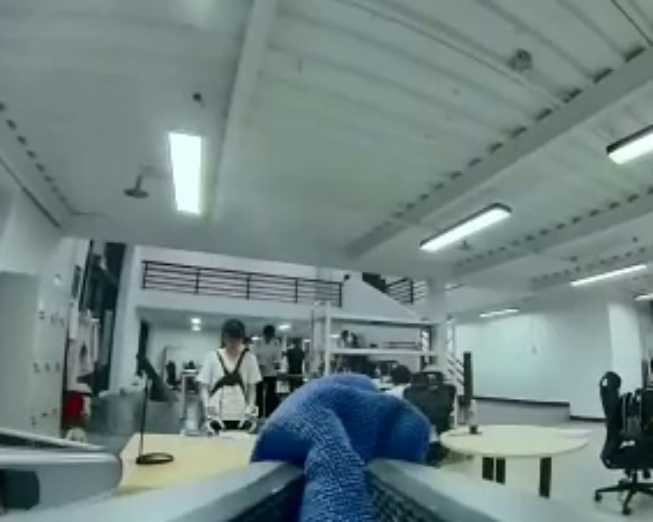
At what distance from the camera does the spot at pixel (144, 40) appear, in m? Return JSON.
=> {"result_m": 1.57}
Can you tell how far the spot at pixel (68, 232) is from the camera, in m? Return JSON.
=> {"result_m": 3.55}
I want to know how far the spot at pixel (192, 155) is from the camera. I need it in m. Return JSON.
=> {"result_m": 2.03}
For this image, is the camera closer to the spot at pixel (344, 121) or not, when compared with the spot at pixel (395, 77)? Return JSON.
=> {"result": false}
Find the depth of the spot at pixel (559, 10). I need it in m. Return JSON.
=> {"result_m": 1.26}
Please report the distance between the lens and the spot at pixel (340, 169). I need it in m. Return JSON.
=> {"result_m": 2.82}
